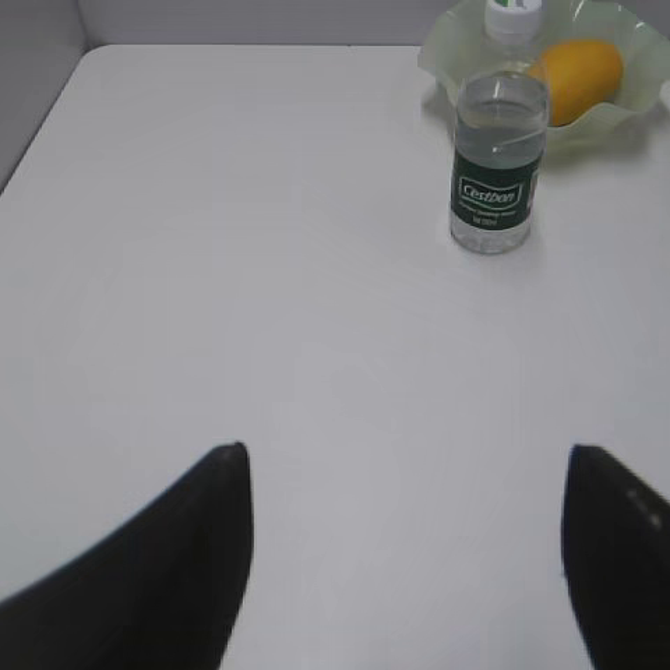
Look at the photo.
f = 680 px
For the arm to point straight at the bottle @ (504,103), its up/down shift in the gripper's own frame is 0.046m up.
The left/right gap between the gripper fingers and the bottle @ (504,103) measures 0.061m right.
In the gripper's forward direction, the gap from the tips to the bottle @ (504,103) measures 0.319m.
